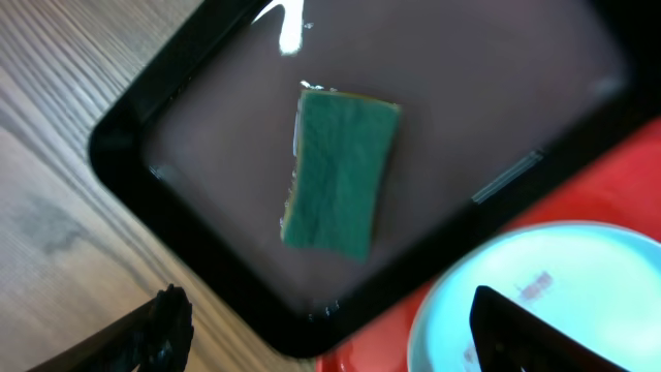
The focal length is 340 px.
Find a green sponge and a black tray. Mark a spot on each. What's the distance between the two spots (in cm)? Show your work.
Green sponge: at (347, 122), depth ≈ 18.1 cm
Black tray: at (302, 335), depth ≈ 22.6 cm
Offset across the image ≈ 13.8 cm
Depth offset = 22.6 − 18.1 = 4.5 cm
Distance = √(offset across the image² + depth offset²) = √(13.8² + 4.5²) = 14.5 cm
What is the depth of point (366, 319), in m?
0.21
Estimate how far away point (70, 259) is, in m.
0.25
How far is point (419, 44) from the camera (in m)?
0.19
